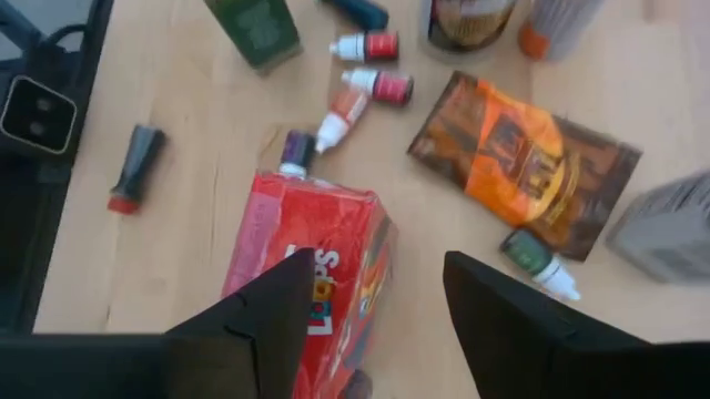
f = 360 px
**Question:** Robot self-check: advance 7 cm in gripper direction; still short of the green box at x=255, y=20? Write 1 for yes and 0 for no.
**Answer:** 1

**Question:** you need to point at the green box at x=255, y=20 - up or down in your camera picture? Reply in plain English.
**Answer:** To face the green box at x=255, y=20 head-on, the arm should shift in its camera frame up.

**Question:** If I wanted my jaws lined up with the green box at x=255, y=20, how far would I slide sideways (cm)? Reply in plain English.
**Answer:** The off-center distance of the green box at x=255, y=20 from the gripper centerline is 6.9 cm left.

